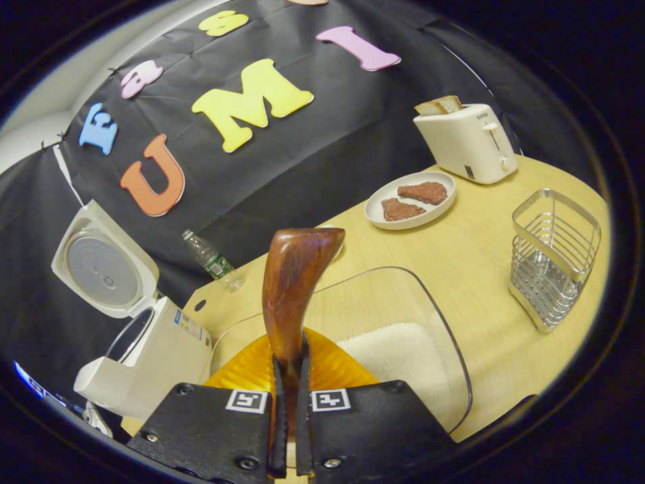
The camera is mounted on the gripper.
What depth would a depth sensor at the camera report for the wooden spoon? 8.7 cm from the camera.
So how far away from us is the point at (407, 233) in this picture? Estimated at 37.8 cm.
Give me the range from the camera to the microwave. This image doesn't seem to have a microwave in it.
